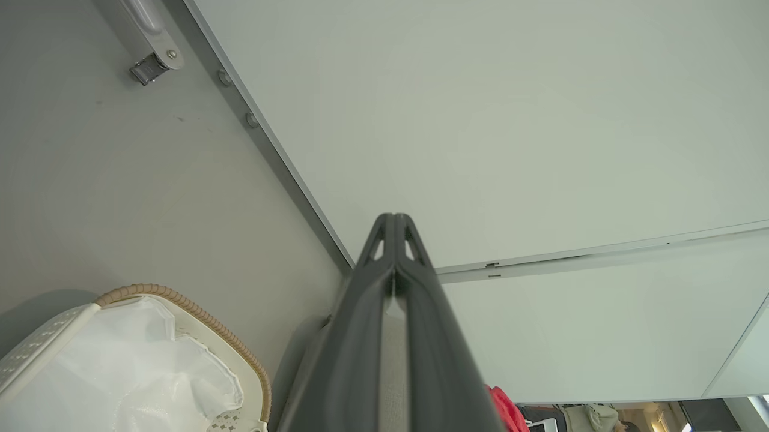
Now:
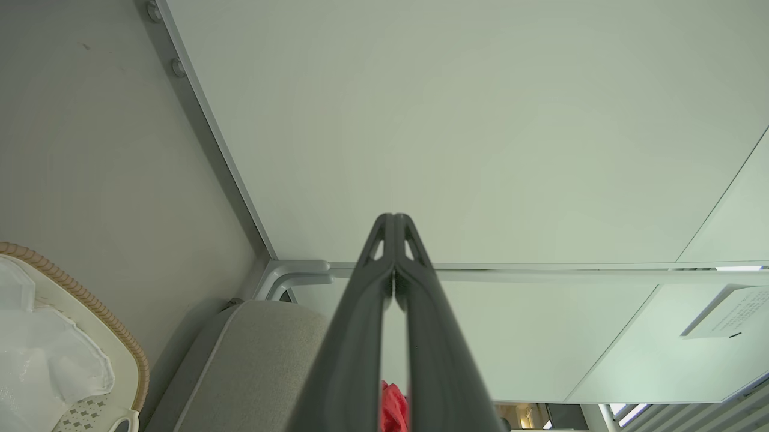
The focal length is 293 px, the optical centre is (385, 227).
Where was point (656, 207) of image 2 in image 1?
out of view
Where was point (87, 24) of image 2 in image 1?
[178, 102]
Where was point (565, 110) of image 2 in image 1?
[641, 58]
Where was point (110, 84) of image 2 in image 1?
[203, 147]
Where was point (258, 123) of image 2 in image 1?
[325, 151]
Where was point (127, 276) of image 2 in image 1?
[241, 305]
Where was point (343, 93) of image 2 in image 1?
[396, 104]
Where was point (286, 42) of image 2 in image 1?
[337, 72]
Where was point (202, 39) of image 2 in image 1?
[266, 90]
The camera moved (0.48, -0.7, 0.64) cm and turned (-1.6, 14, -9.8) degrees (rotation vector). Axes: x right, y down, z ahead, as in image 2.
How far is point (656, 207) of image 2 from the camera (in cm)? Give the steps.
Match in image 1: out of view, so can't triangulate
Estimated depth ≈ 65.3 cm
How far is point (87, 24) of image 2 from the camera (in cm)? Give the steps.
Match in image 1: (178, 102)
Lens distortion: too large to triangulate
Estimated depth ≈ 45.2 cm
